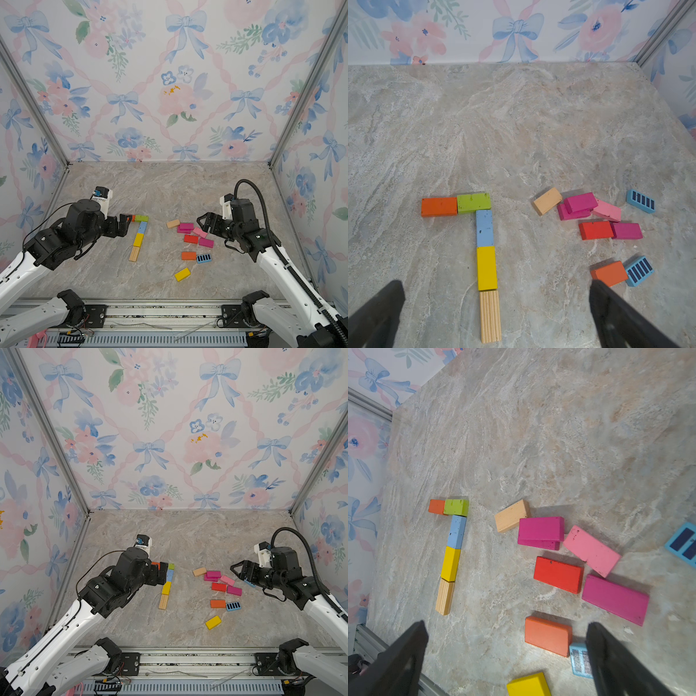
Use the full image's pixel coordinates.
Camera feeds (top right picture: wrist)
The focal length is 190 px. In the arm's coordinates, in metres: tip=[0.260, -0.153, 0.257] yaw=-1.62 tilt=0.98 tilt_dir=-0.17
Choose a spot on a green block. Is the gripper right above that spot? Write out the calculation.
Green block: pixel (473, 202)
Spot straight below the gripper: (469, 289)
Gap right in the picture ≈ -0.001 m
Gap up in the picture ≈ 0.132 m
Picture right, in the arm's axes = (cos(yaw), sin(yaw)) = (cos(-1.62), sin(-1.62)) = (-0.049, -0.999)
Picture up, in the arm's axes = (-sin(yaw), cos(yaw)) = (0.999, -0.049)
Move = gap right × picture right + gap up × picture up = -0.001 × (-0.049, -0.999) + 0.132 × (0.999, -0.049) = (0.132, -0.005) m
Goal = tip + move = (0.260, -0.153) + (0.132, -0.005) = (0.392, -0.158) m
Distance to move = √(0.132² + (-0.005)²) = 0.132 m
Lined up (within 0.02 m)? 0.132 ≥ 0.02, so no
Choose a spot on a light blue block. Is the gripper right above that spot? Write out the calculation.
Light blue block: pixel (485, 227)
Spot straight below the gripper: (469, 289)
Gap right in the picture ≈ 0.021 m
Gap up in the picture ≈ 0.089 m
Picture right, in the arm's axes = (cos(yaw), sin(yaw)) = (cos(-1.62), sin(-1.62)) = (-0.049, -0.999)
Picture up, in the arm's axes = (-sin(yaw), cos(yaw)) = (0.999, -0.049)
Move = gap right × picture right + gap up × picture up = 0.021 × (-0.049, -0.999) + 0.089 × (0.999, -0.049) = (0.088, -0.025) m
Goal = tip + move = (0.260, -0.153) + (0.088, -0.025) = (0.348, -0.178) m
Distance to move = √(0.088² + (-0.025)²) = 0.091 m
Lined up (within 0.02 m)? 0.091 ≥ 0.02, so no
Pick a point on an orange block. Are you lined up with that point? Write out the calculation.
Orange block: pixel (438, 206)
Spot straight below the gripper: (469, 289)
Gap right in the picture ≈ -0.063 m
Gap up in the picture ≈ 0.121 m
Picture right, in the arm's axes = (cos(yaw), sin(yaw)) = (cos(-1.62), sin(-1.62)) = (-0.049, -0.999)
Picture up, in the arm's axes = (-sin(yaw), cos(yaw)) = (0.999, -0.049)
Move = gap right × picture right + gap up × picture up = -0.063 × (-0.049, -0.999) + 0.121 × (0.999, -0.049) = (0.124, 0.057) m
Goal = tip + move = (0.260, -0.153) + (0.124, 0.057) = (0.384, -0.096) m
Distance to move = √(0.124² + 0.057²) = 0.136 m
Lined up (within 0.02 m)? 0.136 ≥ 0.02, so no
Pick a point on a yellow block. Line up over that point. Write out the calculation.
Yellow block: pixel (487, 267)
Spot straight below the gripper: (469, 289)
Gap right in the picture ≈ 0.026 m
Gap up in the picture ≈ 0.028 m
Picture right, in the arm's axes = (cos(yaw), sin(yaw)) = (cos(-1.62), sin(-1.62)) = (-0.049, -0.999)
Picture up, in the arm's axes = (-sin(yaw), cos(yaw)) = (0.999, -0.049)
Move = gap right × picture right + gap up × picture up = 0.026 × (-0.049, -0.999) + 0.028 × (0.999, -0.049) = (0.027, -0.027) m
Goal = tip + move = (0.260, -0.153) + (0.027, -0.027) = (0.287, -0.180) m
Distance to move = √(0.027² + (-0.027)²) = 0.038 m
Lined up to begin with (within 0.02 m)? 0.038 ≥ 0.02, so no
